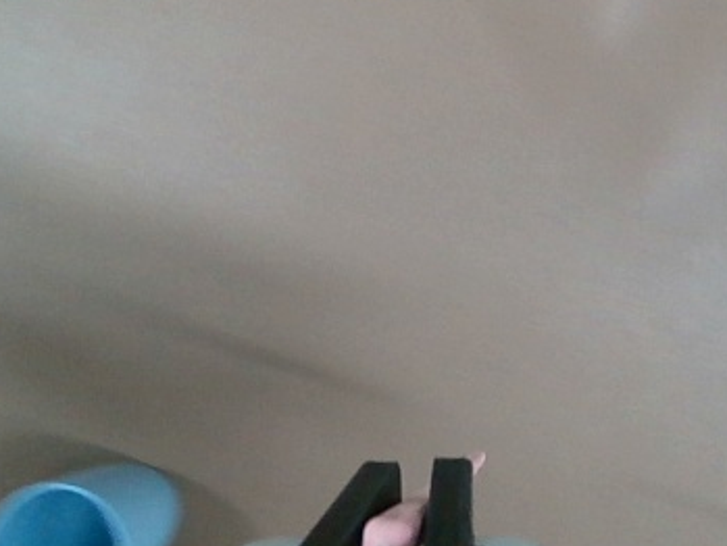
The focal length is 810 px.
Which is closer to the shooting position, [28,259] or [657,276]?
[657,276]

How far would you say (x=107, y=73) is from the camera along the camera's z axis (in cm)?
56.1

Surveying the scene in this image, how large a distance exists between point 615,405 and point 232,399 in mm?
246

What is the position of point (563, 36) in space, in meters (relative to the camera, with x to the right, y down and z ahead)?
(0.132, -0.156, 0.510)

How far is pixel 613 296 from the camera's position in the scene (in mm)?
504

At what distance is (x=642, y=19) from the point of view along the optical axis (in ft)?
1.65

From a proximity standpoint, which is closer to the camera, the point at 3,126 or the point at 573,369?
the point at 573,369

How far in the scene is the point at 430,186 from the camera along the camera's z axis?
524 millimetres

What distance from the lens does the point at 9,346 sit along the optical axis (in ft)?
1.87

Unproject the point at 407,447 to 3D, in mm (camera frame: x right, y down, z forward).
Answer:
(29, 110, 526)

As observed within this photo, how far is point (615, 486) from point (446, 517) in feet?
1.33

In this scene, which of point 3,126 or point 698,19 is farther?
point 3,126

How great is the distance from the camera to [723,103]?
493mm

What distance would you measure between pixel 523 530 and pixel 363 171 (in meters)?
0.25

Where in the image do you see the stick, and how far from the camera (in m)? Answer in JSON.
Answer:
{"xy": [394, 532], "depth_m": 0.143}

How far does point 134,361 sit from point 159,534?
4.41 inches

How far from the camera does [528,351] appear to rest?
0.51 m

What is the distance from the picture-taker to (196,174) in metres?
0.55
